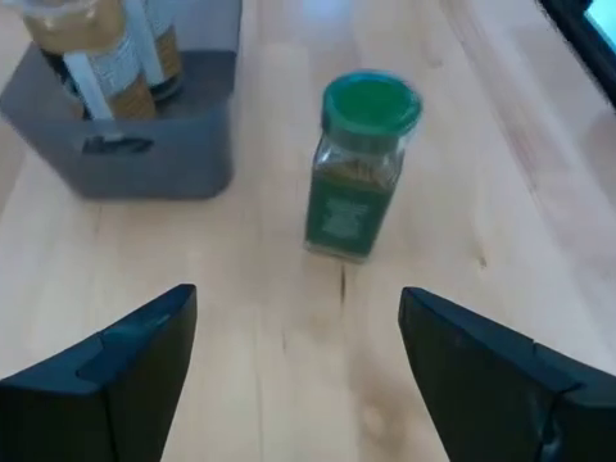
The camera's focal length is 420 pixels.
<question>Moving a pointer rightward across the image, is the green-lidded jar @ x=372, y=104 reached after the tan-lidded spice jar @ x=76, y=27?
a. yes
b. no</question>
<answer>a</answer>
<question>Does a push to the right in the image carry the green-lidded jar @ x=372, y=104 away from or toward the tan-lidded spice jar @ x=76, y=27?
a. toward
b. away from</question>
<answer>b</answer>
